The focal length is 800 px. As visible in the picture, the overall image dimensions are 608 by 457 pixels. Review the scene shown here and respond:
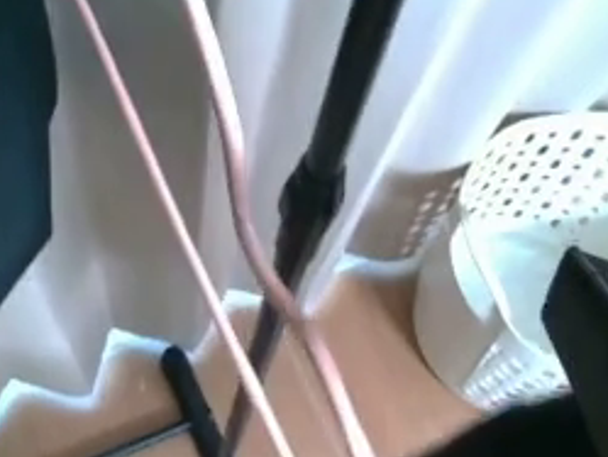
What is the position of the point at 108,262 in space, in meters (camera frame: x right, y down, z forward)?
(-0.249, 0.043, 1.000)

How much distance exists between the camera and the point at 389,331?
1342mm

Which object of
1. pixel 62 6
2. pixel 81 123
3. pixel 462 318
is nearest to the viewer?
pixel 62 6

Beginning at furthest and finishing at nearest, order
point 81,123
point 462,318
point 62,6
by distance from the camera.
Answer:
point 462,318
point 81,123
point 62,6

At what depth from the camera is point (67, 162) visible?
78.2 cm

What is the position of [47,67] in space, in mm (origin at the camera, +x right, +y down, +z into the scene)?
(-163, -102, 503)

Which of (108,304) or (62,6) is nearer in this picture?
(62,6)

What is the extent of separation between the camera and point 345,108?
0.390m

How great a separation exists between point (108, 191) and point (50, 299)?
13.4cm

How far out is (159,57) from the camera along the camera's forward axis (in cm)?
65.6

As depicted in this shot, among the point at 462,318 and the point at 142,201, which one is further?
the point at 462,318

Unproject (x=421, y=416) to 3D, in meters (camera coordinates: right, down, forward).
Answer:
(0.184, 0.298, 1.276)

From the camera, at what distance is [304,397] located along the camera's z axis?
1.256 meters

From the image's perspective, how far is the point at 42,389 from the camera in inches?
47.31

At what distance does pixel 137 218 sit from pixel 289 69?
233 mm

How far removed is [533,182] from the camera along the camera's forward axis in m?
1.319

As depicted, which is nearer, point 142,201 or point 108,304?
point 142,201

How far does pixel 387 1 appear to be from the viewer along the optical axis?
1.077ft

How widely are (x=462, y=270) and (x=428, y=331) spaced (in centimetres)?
22.3

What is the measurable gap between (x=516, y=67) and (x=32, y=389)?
32.39 inches

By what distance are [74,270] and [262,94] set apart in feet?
0.956

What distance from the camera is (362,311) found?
1.351 m

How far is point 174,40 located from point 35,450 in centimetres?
76.7
